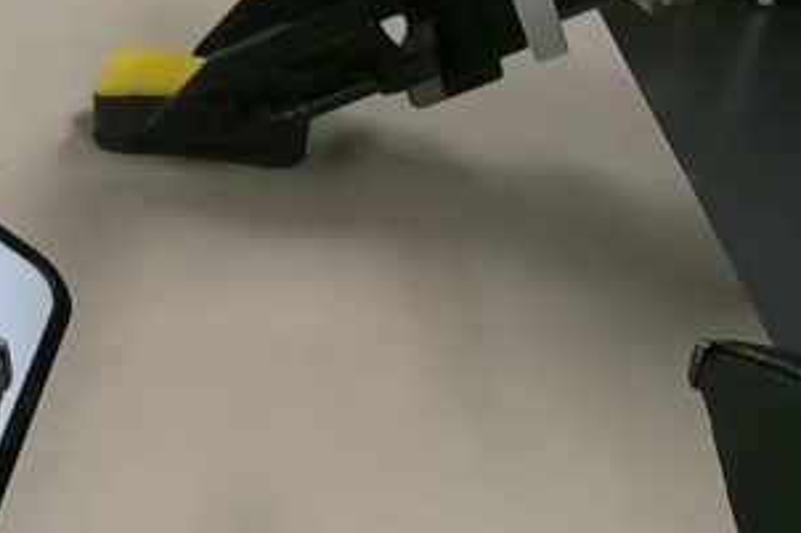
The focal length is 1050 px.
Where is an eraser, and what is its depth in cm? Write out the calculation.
Pixel: (152, 86)
Endpoints: (99, 71), (192, 75)
Size in pixels = sqrt((192 - 99)^2 + (75 - 71)^2) = 93 px
True size: about 3.0 cm
Depth = focal length * true size / size in pixels = 1050 * 3.0 / 93 = 33.9 cm
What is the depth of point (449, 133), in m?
0.355
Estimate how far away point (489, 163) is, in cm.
33.9
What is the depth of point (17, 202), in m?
0.307
